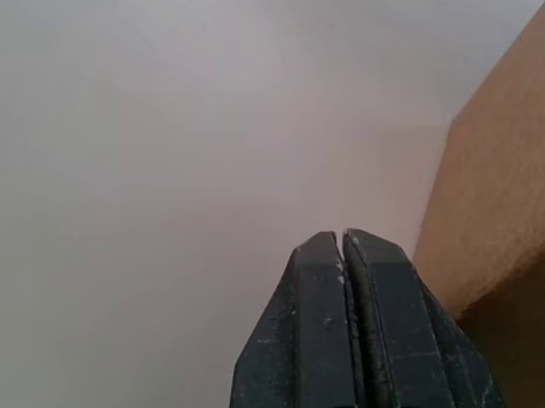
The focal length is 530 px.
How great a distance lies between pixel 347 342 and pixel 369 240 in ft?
0.071

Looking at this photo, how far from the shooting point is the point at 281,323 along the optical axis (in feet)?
0.226

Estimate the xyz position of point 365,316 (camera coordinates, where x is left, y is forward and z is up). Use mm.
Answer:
(-12, 68, -15)

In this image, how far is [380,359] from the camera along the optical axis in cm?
6.2

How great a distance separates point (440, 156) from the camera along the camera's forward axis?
163 millimetres

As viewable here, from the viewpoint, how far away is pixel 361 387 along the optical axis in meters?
0.060

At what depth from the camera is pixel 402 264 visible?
0.074 m

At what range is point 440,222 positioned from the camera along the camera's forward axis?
0.391 feet

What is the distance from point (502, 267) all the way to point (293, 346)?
30mm

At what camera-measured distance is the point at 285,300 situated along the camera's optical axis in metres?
0.073

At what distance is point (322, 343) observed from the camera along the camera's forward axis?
2.48 inches

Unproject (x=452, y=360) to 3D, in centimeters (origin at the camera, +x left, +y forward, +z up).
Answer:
(-2.2, 6.2, -1.9)

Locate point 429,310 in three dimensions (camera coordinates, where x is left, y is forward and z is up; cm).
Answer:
(-2.0, 6.8, -1.4)

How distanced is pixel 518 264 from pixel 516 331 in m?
0.011

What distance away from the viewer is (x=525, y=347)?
72 millimetres
